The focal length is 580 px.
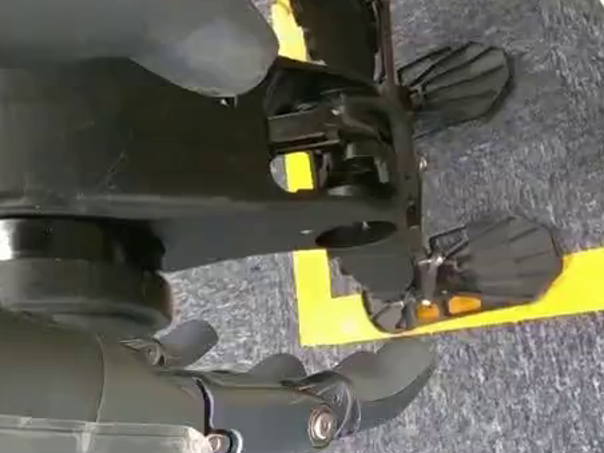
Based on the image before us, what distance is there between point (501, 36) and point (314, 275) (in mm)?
318

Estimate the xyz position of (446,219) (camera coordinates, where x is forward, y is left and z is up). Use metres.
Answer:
(0.584, -0.144, 0.007)

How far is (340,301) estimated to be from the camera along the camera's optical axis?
643 mm

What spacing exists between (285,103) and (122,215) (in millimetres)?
98

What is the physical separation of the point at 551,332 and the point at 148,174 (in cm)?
41.9

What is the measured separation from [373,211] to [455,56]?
0.375 meters

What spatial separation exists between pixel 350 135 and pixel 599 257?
338 millimetres

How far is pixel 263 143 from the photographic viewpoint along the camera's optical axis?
0.810ft

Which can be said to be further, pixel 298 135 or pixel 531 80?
pixel 531 80

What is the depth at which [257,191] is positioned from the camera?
24.0 centimetres

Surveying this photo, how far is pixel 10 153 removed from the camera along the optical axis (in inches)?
7.88

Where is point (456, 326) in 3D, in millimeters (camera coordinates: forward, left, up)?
(560, -147, -96)

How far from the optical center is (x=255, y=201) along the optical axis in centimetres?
23.8

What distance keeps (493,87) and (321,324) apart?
0.308 meters

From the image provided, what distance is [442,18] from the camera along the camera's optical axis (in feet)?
1.994

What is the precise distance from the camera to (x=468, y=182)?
576mm

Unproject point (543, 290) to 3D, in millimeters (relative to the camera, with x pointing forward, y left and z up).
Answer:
(513, -210, -56)

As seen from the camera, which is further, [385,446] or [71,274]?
[385,446]

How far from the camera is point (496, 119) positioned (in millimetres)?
565

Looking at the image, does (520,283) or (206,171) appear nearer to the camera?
(206,171)

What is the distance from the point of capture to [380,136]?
0.903 ft
